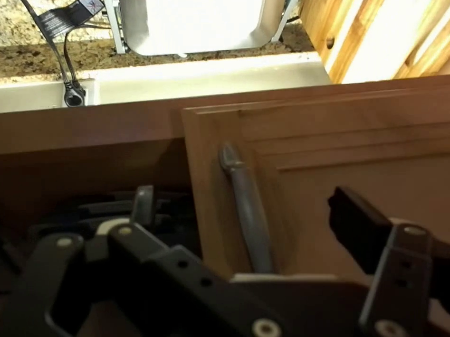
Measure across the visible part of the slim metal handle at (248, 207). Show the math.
True size ≈ 1.4 cm
Endpoints: (237, 211), (262, 204)
Apparent size = √((262 − 237)² + (211 − 204)²) = 26 px
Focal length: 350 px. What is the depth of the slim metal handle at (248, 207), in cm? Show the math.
Distance from the camera = focal length × true size / apparent size = 350 × 1.4 / 26 = 18.8 cm
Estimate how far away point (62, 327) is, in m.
0.086
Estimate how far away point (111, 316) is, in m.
0.426
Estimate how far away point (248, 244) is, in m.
0.190
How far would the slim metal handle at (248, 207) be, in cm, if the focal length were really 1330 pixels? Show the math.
Distance from the camera = focal length × true size / apparent size = 1330 × 1.4 / 26 = 71.6 cm
